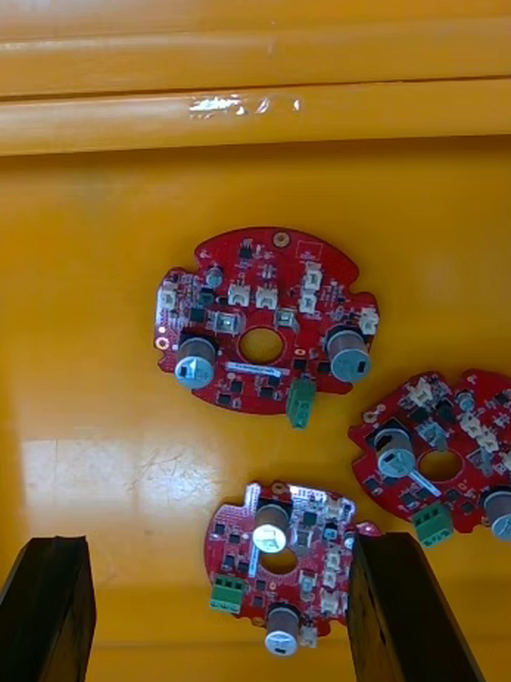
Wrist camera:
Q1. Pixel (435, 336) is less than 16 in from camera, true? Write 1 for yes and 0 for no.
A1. 1

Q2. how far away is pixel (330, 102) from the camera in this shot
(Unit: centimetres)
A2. 15.8 cm

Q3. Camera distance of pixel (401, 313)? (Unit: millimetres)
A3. 254 mm

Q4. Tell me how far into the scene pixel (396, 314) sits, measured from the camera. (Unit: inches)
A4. 10.0 in

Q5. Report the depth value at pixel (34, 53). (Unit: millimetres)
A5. 150 mm

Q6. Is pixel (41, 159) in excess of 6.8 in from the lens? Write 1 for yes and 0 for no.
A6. 1

